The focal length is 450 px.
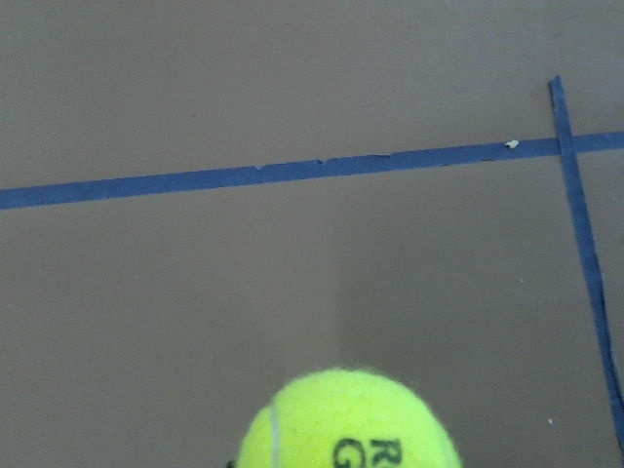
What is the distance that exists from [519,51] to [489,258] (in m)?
0.135

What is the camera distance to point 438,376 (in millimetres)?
249

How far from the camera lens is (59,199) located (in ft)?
0.807

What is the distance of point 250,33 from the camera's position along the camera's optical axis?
0.892 feet

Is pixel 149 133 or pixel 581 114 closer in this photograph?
pixel 149 133

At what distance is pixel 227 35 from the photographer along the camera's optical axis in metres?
0.270

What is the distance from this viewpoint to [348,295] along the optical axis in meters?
0.252

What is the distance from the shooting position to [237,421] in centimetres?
23.6

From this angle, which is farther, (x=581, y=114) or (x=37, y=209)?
(x=581, y=114)

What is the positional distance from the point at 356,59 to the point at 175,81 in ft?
0.355

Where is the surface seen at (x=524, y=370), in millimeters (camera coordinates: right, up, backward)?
(119, -76, -254)

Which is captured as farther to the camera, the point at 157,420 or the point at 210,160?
the point at 210,160

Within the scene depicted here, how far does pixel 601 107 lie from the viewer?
0.284 m

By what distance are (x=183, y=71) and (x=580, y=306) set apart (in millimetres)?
268

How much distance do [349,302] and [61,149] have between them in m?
0.181

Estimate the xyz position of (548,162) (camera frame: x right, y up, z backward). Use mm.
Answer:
(144, 45, -276)

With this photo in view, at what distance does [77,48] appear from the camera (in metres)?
0.260

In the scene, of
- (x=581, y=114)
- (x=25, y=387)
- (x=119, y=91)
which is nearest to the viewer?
(x=25, y=387)

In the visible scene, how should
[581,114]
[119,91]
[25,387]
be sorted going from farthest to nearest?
1. [581,114]
2. [119,91]
3. [25,387]

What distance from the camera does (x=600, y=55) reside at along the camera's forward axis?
290mm

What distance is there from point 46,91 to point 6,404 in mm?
169

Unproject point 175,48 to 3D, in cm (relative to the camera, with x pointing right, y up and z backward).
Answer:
(-8.1, 11.0, -26.6)

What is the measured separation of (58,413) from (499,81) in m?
0.313
